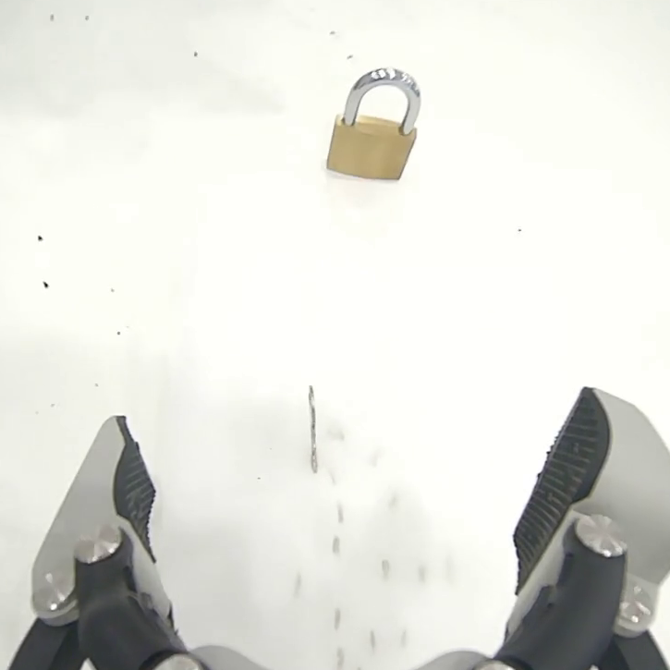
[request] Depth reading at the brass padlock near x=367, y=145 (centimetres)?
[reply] about 24.3 centimetres
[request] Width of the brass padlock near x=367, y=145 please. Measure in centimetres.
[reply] about 4.2 centimetres
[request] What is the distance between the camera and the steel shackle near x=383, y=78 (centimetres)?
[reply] about 21.2 centimetres
